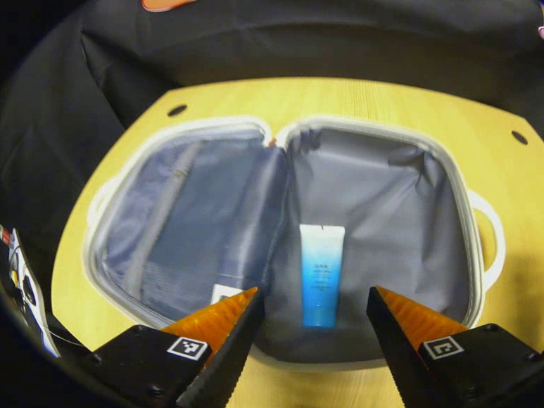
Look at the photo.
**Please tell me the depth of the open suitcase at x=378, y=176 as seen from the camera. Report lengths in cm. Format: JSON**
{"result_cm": 25.6}

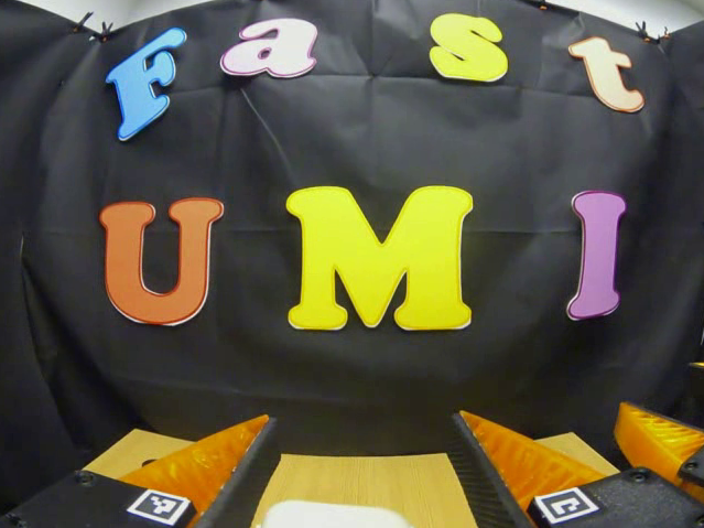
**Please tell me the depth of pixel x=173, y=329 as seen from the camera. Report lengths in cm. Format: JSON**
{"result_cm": 62.7}

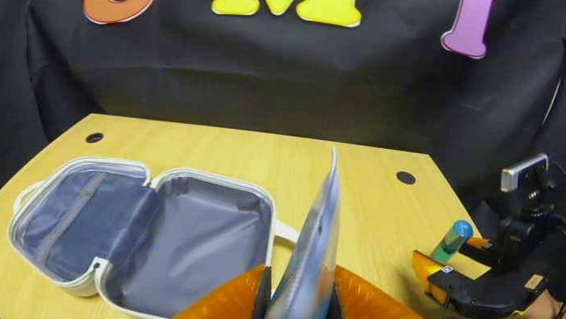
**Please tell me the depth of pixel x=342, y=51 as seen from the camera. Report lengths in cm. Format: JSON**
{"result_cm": 52.6}

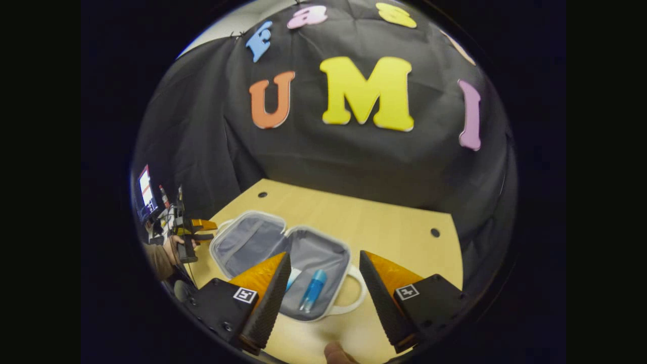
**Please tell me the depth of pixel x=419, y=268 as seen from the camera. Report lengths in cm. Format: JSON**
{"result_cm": 40.3}

